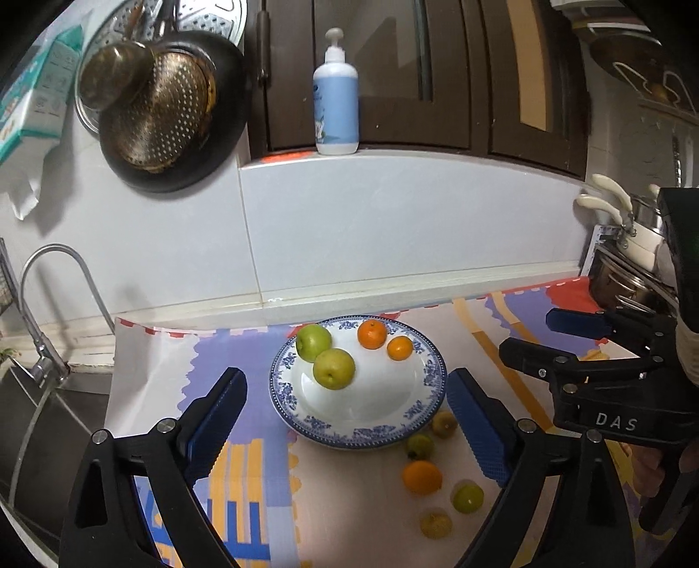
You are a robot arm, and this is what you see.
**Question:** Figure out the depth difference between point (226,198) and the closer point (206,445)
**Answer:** around 24.1 centimeters

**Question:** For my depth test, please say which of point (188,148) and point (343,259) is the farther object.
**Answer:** point (343,259)

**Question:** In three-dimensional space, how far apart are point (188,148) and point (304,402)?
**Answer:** around 32.4 centimeters

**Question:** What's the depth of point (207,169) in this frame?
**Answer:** around 27.4 centimeters

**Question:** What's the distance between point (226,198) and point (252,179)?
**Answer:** around 4.3 centimeters

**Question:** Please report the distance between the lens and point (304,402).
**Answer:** around 29.0 centimeters

